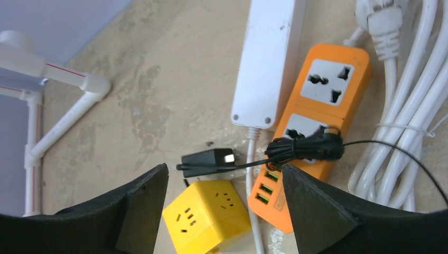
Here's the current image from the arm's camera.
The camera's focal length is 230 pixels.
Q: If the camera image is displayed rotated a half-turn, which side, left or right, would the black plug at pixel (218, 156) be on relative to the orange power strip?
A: Right
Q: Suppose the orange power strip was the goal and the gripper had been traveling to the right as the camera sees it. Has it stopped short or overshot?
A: Stopped short
